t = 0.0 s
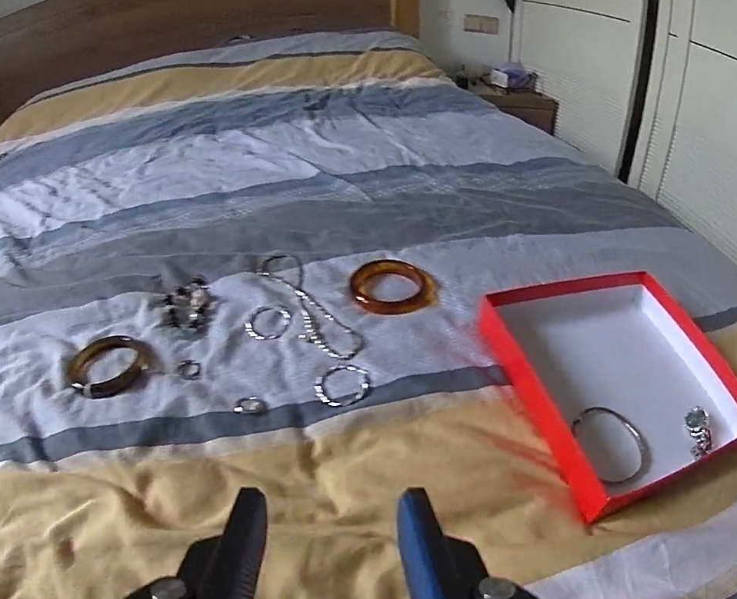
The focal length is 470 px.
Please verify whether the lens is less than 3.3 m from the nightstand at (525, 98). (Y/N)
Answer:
Y.
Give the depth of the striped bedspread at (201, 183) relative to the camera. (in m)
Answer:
Around 0.70 m.
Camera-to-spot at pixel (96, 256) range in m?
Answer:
Around 0.52 m.
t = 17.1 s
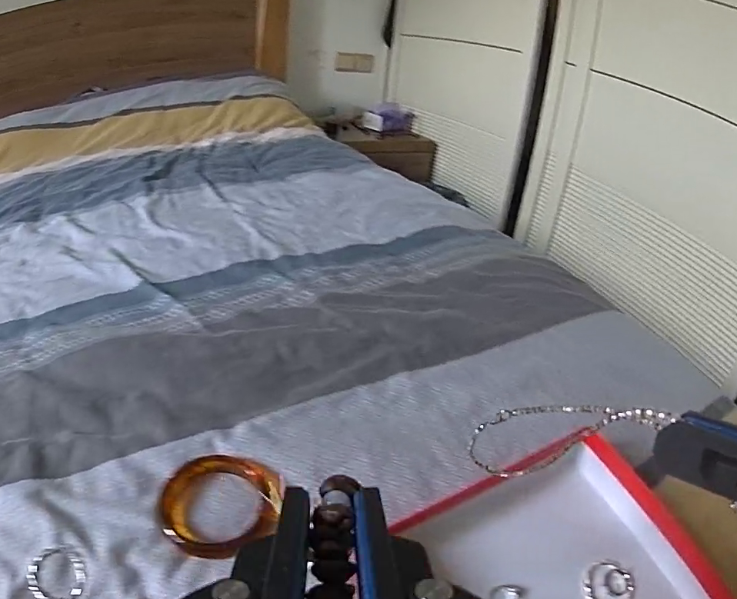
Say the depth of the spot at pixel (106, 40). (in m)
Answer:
Around 1.23 m.
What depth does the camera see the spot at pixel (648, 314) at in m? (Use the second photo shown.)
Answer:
Around 1.13 m.
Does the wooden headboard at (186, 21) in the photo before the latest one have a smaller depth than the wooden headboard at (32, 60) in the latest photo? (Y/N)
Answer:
N.
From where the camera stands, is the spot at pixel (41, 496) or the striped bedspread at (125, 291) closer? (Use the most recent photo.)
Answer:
The spot at pixel (41, 496).
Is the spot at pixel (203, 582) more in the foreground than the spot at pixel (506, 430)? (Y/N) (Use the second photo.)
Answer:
Y.
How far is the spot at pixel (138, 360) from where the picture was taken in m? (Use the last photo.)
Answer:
Around 0.38 m.
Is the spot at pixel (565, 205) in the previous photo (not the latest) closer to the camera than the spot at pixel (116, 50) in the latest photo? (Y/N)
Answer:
Y.
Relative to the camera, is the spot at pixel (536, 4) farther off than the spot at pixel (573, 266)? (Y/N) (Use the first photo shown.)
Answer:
Y.
